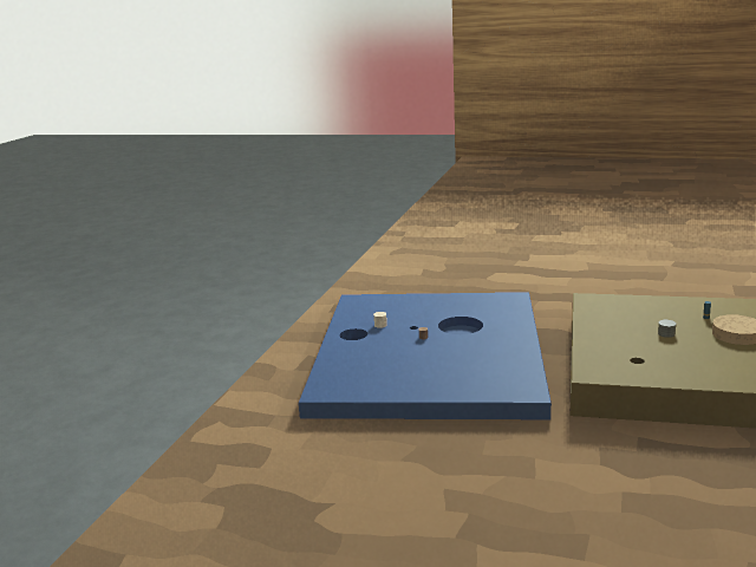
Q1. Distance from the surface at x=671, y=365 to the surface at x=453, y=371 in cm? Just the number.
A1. 15.0

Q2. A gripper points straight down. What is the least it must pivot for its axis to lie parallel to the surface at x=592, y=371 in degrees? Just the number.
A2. 90

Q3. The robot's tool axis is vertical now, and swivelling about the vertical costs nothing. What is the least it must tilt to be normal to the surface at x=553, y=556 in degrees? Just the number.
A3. 0

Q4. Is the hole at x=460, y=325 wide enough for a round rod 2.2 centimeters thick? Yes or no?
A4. Yes

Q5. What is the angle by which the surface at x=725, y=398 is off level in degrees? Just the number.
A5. 89

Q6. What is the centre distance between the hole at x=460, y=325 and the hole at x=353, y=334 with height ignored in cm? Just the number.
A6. 8.8

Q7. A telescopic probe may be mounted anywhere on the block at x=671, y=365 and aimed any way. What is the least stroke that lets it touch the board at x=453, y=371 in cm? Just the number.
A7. 1.3

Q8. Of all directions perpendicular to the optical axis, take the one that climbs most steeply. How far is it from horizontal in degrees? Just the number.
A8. 70

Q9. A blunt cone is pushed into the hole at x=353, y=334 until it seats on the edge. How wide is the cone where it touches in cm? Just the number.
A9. 2.3

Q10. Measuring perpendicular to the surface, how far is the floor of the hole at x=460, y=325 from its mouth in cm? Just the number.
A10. 0.8

